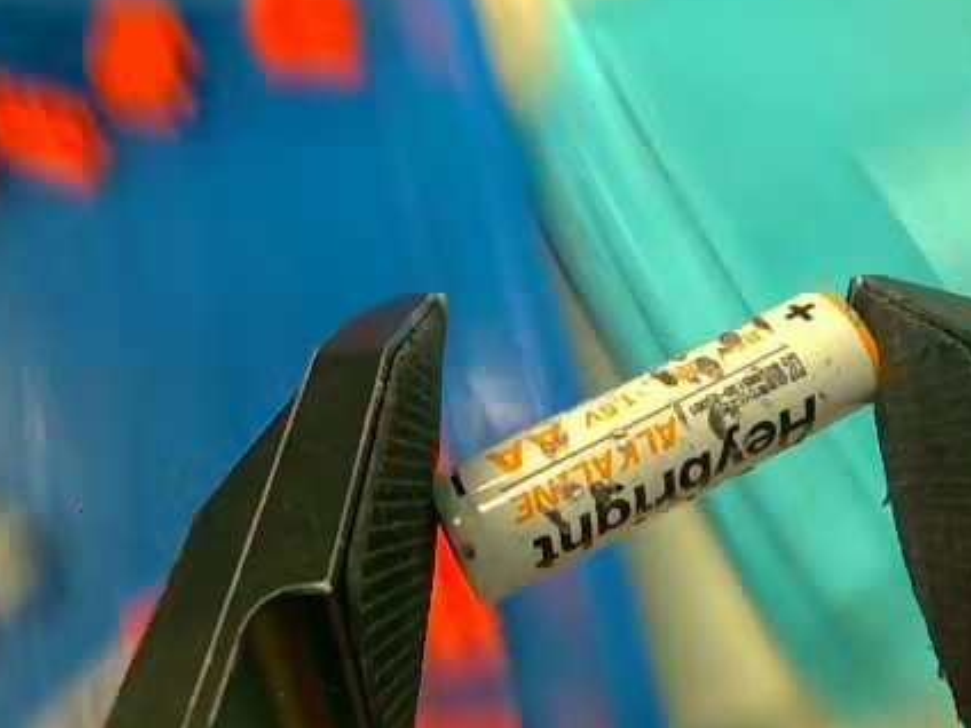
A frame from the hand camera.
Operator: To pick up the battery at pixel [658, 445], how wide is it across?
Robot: Roughly 1.3 centimetres
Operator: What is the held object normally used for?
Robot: It is normally used to power small electronic devices.
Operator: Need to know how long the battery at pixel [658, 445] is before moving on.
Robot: Roughly 4.8 centimetres
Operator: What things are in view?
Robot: An AA battery, two black gripper jaws, and blurred blue, teal and red-orange shapes in the background.
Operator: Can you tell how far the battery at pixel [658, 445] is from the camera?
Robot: Roughly 8.9 centimetres
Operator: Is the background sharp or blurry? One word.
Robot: Blurry
